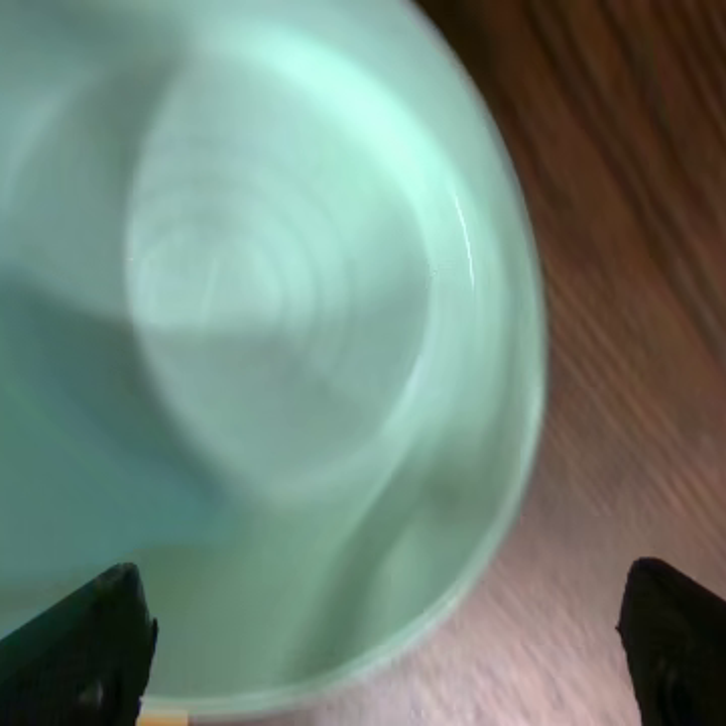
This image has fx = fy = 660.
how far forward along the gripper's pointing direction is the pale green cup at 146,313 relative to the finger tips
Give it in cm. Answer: 5.6 cm
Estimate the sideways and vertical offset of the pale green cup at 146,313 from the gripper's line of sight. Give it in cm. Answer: 5.0 cm left / 2.2 cm up
